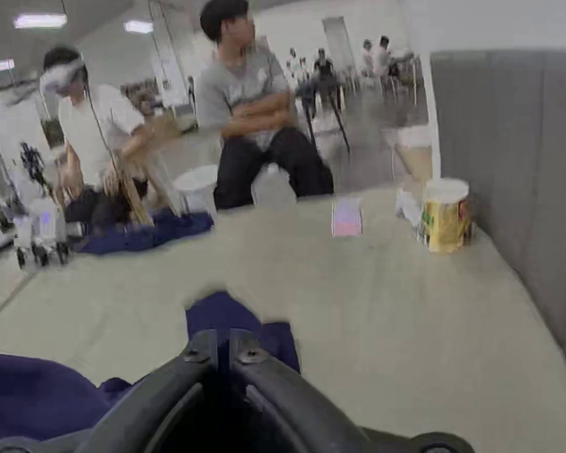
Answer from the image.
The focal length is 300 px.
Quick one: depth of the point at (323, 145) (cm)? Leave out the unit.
312.8

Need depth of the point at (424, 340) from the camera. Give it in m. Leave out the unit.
0.420

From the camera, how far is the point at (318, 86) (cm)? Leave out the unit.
268.8

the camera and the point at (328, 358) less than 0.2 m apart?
No.

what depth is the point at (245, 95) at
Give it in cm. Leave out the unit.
128.1

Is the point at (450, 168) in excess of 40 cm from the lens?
Yes.

